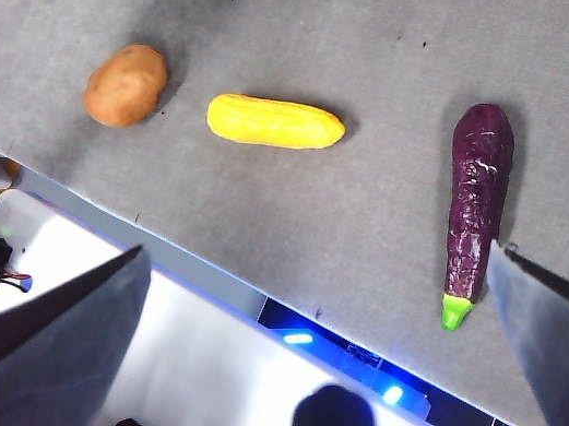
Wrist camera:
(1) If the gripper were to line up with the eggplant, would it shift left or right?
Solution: right
